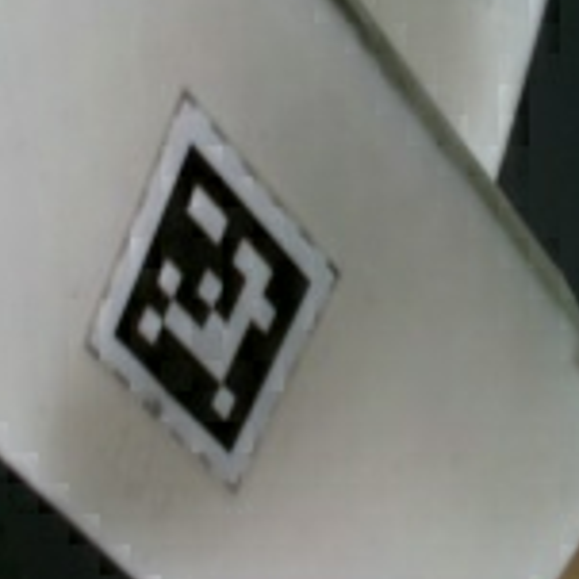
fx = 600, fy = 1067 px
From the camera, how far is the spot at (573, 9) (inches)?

I'd say 10.6 in.

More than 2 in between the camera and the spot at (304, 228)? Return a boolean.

True

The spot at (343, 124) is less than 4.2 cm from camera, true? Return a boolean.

False

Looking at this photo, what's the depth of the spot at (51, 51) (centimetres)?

Depth: 7.4 cm.

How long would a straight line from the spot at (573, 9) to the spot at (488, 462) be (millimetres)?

About 219 mm apart.

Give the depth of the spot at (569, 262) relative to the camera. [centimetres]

I'd say 31.5 cm.

